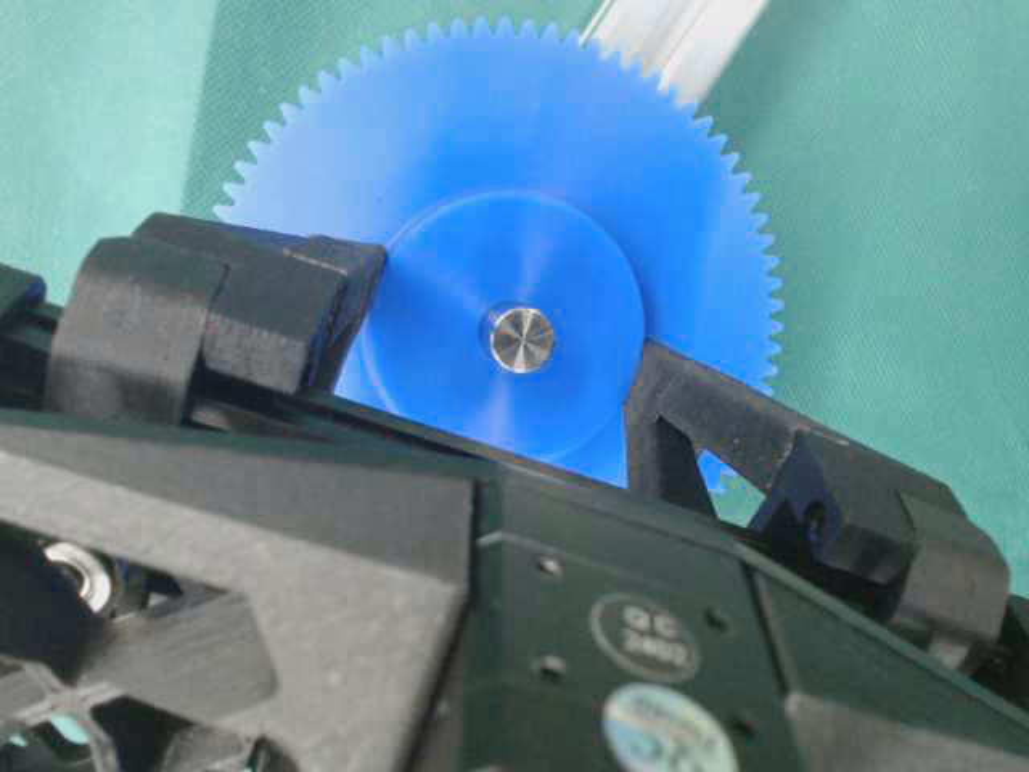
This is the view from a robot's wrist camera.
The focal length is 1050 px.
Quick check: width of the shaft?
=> roughly 1.1 cm
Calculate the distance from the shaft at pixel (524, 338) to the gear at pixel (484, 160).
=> roughly 3.0 cm
